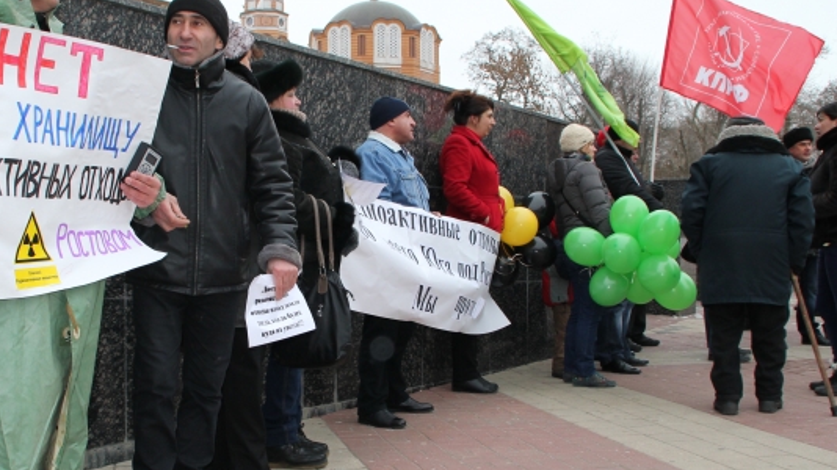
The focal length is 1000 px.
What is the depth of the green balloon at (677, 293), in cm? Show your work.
Endpoints: (692, 277), (662, 307)
Actual size ≈ 29.2 cm
Size in pixels = √((692 - 662)² + (307 - 277)²) = 42 px
Distance = focal length · actual size / size in pixels = 1000 · 29.2 / 42 = 695.2 cm
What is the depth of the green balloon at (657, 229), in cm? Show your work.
Endpoints: (658, 209), (657, 255)
Actual size ≈ 30.9 cm
Size in pixels = √((658 - 657)² + (255 - 209)²) = 46 px
Distance = focal length · actual size / size in pixels = 1000 · 30.9 / 46 = 671.7 cm
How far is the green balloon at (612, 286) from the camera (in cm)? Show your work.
Endpoints: (589, 286), (629, 286)
Actual size ≈ 28.6 cm
Size in pixels = 629 - 589 = 40 px
Distance = focal length · actual size / size in pixels = 1000 · 28.6 / 40 = 715.0 cm
